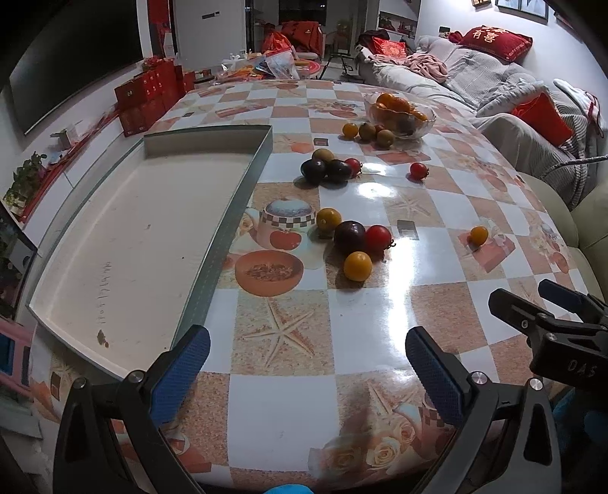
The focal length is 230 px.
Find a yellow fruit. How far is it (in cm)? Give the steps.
Position in the image: (357, 265)
Edge pixels: (357, 251), (357, 281)
Apparent size = 281 - 251 = 30 px
Real size: about 2.2 cm
Distance = focal length * real size / apparent size = 230 * 2.2 / 30 = 16.9 cm
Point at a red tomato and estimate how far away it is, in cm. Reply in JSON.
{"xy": [379, 237], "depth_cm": 18.2}
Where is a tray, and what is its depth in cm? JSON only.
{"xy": [132, 271], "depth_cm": 16.4}
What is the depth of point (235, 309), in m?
0.160
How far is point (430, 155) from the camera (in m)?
0.301
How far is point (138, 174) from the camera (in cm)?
25.1
